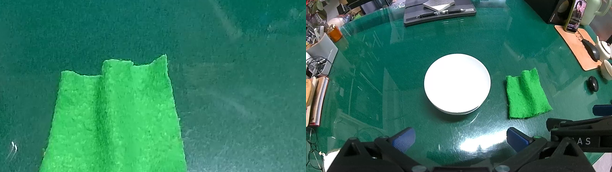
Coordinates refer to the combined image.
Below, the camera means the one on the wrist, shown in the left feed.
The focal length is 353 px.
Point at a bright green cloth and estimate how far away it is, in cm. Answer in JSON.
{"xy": [114, 127], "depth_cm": 24.2}
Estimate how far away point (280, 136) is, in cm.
28.3
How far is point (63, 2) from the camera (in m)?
0.305
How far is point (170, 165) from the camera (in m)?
0.259
